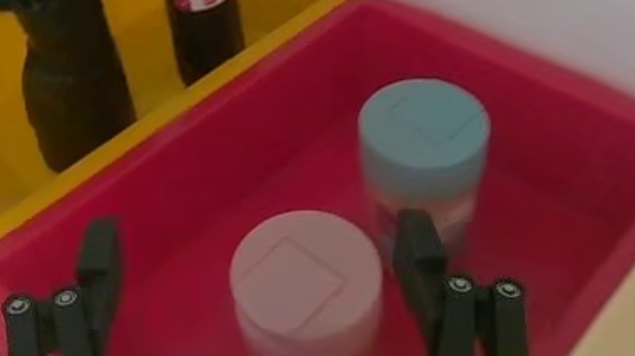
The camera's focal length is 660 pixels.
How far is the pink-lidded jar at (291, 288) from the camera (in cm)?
20.5
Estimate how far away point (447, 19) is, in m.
0.335
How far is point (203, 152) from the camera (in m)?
0.307
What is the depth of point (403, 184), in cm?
24.8
